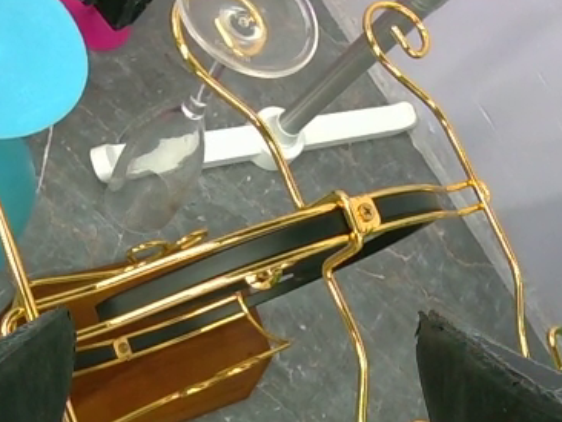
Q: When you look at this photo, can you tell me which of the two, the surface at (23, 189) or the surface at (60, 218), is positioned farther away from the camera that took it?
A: The surface at (60, 218).
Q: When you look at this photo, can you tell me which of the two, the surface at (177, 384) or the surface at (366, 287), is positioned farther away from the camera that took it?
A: The surface at (366, 287).
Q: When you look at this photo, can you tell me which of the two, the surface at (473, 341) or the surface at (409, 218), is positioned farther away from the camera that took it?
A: The surface at (409, 218).
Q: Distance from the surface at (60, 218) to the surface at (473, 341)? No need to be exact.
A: 43 centimetres.
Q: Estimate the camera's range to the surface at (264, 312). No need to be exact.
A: 54 centimetres.
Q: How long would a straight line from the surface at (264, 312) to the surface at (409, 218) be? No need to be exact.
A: 29 centimetres.
